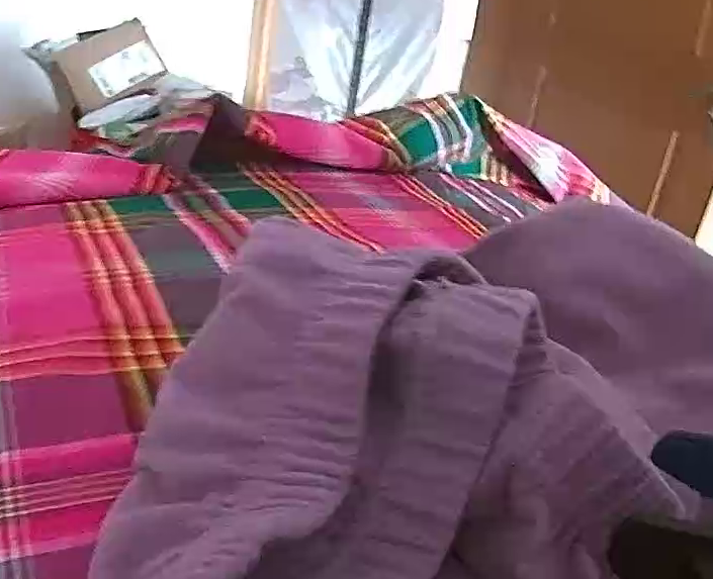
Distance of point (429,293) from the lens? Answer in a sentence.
It's 17.3 cm away.
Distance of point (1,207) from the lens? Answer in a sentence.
It's 35.1 cm away.
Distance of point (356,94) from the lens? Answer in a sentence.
It's 190.7 cm away.
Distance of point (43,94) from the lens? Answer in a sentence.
It's 119.7 cm away.
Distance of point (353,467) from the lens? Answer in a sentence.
It's 13.9 cm away.
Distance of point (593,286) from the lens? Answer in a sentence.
It's 27.6 cm away.
